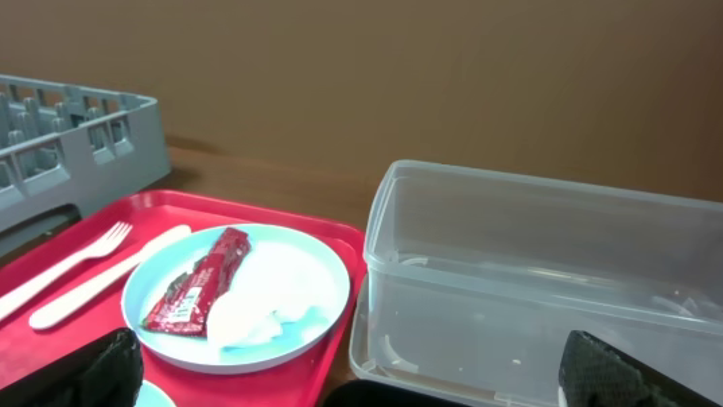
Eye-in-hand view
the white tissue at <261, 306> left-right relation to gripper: Left.
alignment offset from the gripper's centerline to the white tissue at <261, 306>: 0.073 m left; 0.158 m down.
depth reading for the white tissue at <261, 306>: 0.349 m.
